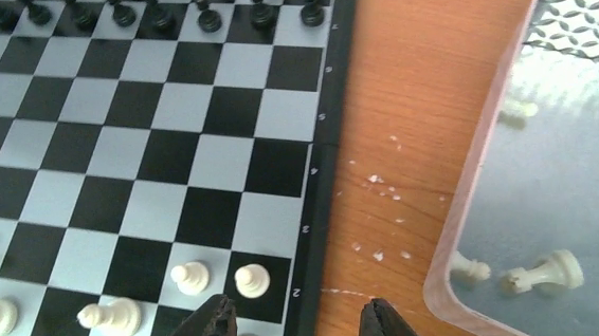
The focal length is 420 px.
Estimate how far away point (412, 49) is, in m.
0.260
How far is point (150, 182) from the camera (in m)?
0.230
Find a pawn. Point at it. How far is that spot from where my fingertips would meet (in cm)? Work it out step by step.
Where the fingertips would meet: at (302, 315), depth: about 9.6 cm
Pawn: at (252, 279), depth: about 19.1 cm
Ahead = object depth - fingertip depth = 19.1 - 9.6 = 9.5 cm
Right of the fingertips: about -2.2 cm
Down from the fingertips: about 1.6 cm
Straight-line distance = sqrt(ahead^2 + right^2 + down^2) = sqrt(9.5^2 + (-2.2)^2 + 1.6^2) = 9.9 cm
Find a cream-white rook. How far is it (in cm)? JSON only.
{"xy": [116, 319], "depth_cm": 19.1}
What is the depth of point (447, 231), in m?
0.198
